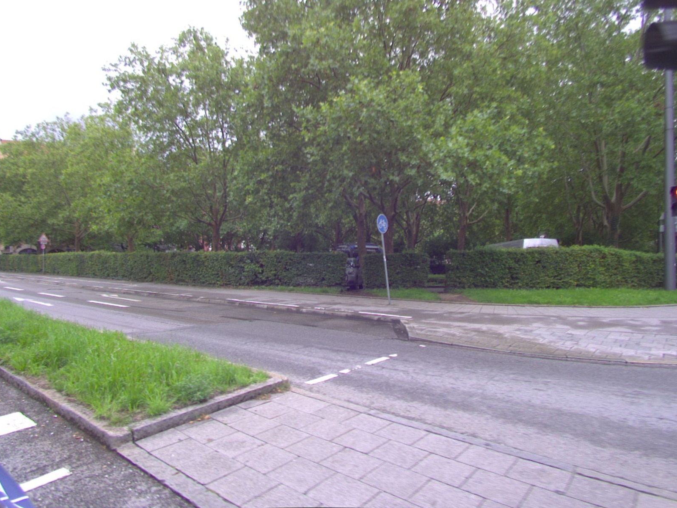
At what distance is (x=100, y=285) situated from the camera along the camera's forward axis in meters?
25.7

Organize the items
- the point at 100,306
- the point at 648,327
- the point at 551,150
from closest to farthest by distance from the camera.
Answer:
the point at 648,327, the point at 551,150, the point at 100,306

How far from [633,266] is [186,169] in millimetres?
23425

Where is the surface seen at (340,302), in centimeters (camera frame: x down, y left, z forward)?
(170, -5, 1527)

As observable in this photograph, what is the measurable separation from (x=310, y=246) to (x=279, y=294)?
40.0 m

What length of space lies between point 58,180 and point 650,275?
152 feet

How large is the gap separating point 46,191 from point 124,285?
2171cm

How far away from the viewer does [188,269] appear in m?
23.0

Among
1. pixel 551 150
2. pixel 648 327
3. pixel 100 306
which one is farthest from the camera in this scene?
pixel 100 306

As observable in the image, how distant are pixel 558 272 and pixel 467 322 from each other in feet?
31.4

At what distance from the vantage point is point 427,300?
1474cm

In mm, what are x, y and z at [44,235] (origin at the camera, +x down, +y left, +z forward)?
(-2064, 33373, 46393)

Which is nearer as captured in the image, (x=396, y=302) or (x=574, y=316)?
(x=574, y=316)

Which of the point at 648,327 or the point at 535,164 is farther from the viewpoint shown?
the point at 535,164

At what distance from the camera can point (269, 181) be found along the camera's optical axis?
18.5 m

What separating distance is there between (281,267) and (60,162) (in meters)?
32.3

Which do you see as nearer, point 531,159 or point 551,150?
point 551,150

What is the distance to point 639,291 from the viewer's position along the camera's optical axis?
17.2 m

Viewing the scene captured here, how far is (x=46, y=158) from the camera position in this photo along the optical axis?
3786 cm

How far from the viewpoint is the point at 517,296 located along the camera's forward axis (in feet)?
47.6

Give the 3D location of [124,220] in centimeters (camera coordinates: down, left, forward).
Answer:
(-195, 1277, 2457)

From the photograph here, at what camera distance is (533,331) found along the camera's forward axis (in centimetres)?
906

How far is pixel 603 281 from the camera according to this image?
59.4 feet
